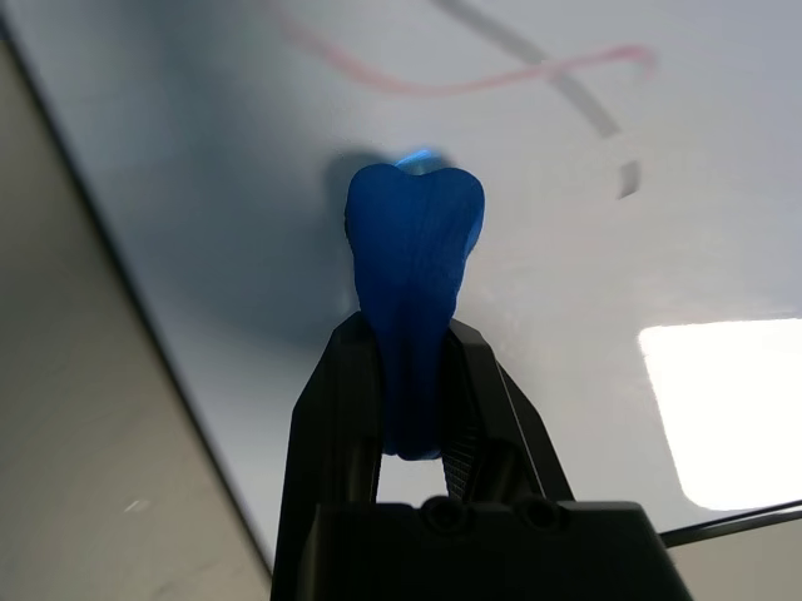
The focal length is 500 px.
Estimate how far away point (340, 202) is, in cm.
15.9
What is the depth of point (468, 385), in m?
0.102
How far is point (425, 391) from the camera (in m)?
0.121
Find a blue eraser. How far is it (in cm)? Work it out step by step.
Location: (414, 224)
Edges: (401, 457), (416, 176)
Apparent size = sqrt((416 - 401)**2 + (457 - 176)**2) = 281 px
Physical size ~ 7.1 cm
Distance = focal length * physical size / apparent size = 500 * 7.1 / 281 = 12.6 cm
